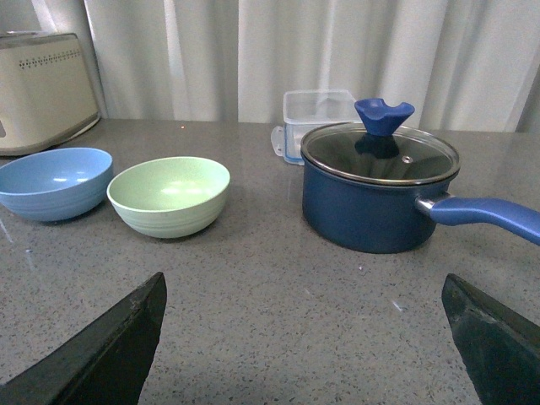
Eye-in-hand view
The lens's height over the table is 22cm.
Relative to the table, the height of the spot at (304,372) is 0cm.
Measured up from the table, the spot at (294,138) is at 4cm.
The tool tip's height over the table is 15cm.
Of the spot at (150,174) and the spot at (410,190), the spot at (150,174) is lower.
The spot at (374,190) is 8cm above the table.
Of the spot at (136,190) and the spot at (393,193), the spot at (136,190) is lower.
